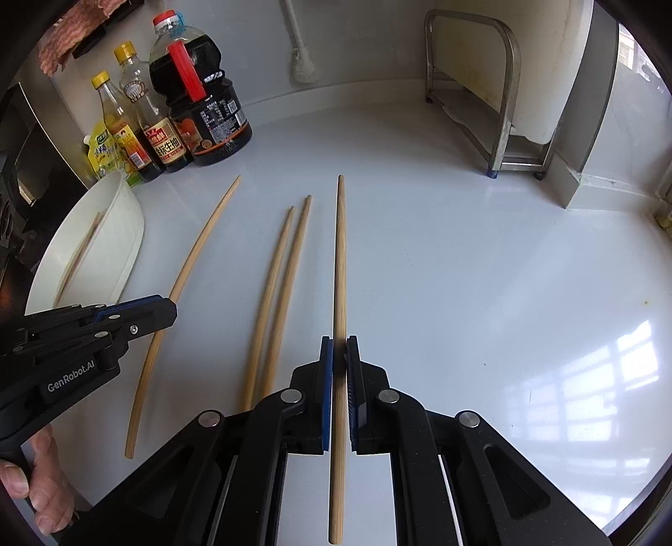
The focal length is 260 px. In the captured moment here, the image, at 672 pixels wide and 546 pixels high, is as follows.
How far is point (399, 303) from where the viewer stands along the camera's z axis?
0.557ft

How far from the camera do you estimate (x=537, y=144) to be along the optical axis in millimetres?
195

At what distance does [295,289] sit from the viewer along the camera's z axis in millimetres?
188

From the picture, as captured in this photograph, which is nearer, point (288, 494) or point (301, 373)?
point (301, 373)

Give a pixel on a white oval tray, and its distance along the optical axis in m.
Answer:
(126, 235), 0.213 m

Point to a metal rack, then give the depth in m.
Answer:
(500, 97), 0.150 m

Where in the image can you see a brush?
(300, 59)

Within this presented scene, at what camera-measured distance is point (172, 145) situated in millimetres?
294

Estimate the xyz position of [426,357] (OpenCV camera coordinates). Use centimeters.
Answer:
(5.5, 4.4, 15.0)

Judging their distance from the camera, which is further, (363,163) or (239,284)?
(363,163)

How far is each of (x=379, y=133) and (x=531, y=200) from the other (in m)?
0.193

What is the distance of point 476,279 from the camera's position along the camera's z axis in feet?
0.550

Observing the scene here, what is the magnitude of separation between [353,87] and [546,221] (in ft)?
1.060

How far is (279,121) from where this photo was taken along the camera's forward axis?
34.2 centimetres

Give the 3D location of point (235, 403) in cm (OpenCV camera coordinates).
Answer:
(-6.9, 8.0, 15.3)

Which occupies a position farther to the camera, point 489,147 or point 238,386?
point 489,147

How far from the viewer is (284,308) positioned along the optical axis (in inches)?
7.08

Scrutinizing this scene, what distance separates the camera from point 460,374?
140 mm

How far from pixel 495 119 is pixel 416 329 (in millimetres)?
299

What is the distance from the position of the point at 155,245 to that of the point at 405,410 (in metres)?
0.310
